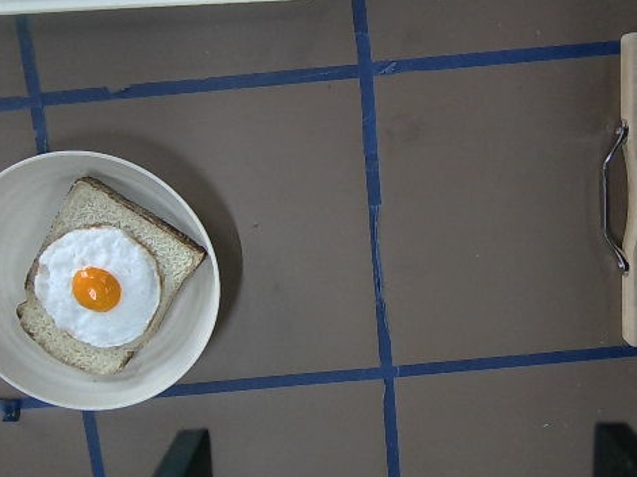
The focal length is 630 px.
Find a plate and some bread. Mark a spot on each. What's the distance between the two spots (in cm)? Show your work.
Plate: pixel (4, 223), depth ≈ 47.2 cm
Bread: pixel (92, 203), depth ≈ 45.8 cm
Offset in the image plane ≈ 7.4 cm
Depth offset = 47.2 - 45.8 = 1.4 cm
Total distance = √(offset in the image plane² + depth offset²) = √(7.4² + 1.4²) = 7.5 cm
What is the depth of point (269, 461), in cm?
51.9
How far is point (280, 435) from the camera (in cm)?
51.4
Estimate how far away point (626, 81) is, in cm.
45.4
